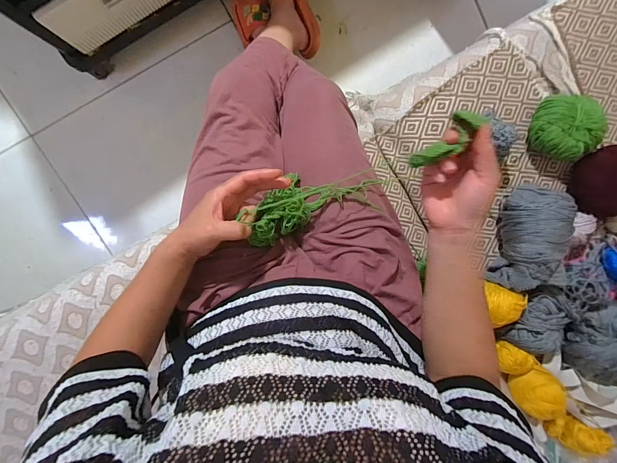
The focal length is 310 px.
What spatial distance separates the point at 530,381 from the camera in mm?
513

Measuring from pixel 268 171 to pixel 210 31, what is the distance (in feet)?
2.140

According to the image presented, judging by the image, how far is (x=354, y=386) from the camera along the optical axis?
0.841ft

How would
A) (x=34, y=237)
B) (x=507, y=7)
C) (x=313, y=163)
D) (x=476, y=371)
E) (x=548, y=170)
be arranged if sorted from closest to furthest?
1. (x=476, y=371)
2. (x=313, y=163)
3. (x=548, y=170)
4. (x=34, y=237)
5. (x=507, y=7)

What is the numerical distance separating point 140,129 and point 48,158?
22.6cm

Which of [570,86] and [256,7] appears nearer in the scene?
[570,86]

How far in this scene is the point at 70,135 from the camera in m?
0.783

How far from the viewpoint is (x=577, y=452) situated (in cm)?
52.0

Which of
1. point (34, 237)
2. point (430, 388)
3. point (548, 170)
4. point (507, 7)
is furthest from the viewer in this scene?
point (507, 7)

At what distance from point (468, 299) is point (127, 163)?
0.875m

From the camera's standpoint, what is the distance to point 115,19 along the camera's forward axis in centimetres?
62.9

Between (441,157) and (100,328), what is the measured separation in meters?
0.398

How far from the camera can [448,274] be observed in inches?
13.65

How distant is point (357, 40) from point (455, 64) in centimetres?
41.4

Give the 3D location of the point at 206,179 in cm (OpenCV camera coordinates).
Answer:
(-14.4, -7.4, 43.6)

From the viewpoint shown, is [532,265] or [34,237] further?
[34,237]

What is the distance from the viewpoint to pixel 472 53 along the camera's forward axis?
486 mm

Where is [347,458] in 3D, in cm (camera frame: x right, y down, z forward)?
(2.6, 15.1, 21.1)

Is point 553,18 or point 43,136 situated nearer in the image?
point 553,18

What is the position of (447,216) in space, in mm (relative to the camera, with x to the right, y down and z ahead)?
(145, -16, 325)

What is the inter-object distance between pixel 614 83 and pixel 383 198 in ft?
1.322

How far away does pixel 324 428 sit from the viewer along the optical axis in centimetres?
23.0

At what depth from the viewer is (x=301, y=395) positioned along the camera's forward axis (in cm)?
24.6
